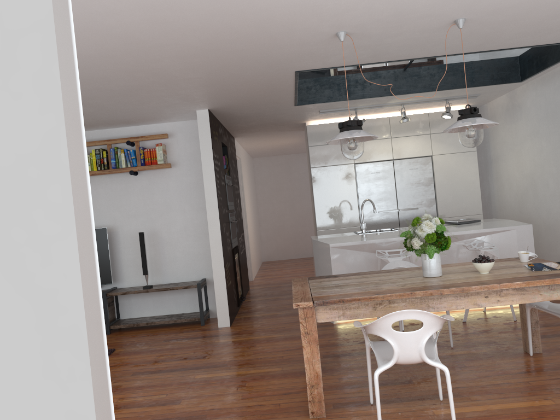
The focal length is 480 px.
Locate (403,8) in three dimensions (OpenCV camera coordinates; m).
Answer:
(0.79, -1.28, 3.08)

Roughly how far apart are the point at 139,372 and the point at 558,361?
3350 mm

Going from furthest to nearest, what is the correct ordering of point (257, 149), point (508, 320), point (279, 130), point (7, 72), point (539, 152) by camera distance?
point (257, 149) > point (279, 130) > point (539, 152) > point (508, 320) > point (7, 72)

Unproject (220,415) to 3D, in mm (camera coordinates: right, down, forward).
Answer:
(-390, 1353, 3187)

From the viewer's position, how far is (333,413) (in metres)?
3.05

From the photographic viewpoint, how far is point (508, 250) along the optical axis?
509cm

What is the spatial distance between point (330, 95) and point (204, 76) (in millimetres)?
2045

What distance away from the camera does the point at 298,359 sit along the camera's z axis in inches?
165

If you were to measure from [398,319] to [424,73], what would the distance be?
398cm

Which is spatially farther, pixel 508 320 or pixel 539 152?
pixel 539 152

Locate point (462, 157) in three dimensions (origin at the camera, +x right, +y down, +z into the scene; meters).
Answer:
(2.63, -0.76, 6.98)

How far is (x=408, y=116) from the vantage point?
699 cm

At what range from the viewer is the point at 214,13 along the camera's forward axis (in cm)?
287

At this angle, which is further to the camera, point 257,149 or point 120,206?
point 257,149

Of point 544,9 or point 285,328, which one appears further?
point 285,328

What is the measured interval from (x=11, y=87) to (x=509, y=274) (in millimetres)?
3069

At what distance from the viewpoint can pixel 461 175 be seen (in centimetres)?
698

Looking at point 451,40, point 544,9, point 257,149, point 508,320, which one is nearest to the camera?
point 544,9

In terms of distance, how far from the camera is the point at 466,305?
2992 mm

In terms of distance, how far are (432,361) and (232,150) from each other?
5.35m

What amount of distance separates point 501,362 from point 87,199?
11.3 feet

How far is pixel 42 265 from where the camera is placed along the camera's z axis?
3.67 ft

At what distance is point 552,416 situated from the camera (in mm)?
2732
